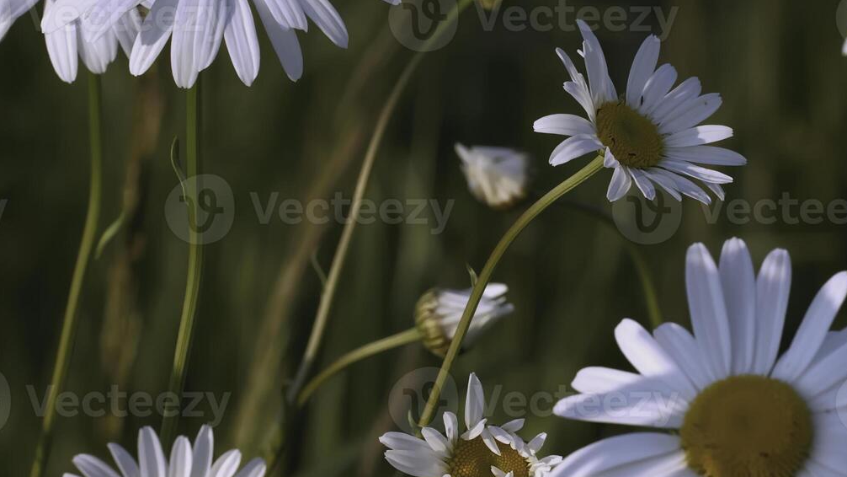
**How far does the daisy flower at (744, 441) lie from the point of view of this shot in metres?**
About 0.196 meters from the camera.

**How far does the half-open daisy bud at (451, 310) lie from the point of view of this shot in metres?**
About 0.226 meters from the camera.

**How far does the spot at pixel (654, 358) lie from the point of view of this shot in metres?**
About 0.201 meters from the camera.

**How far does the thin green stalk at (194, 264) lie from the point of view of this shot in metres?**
About 0.204 meters from the camera.

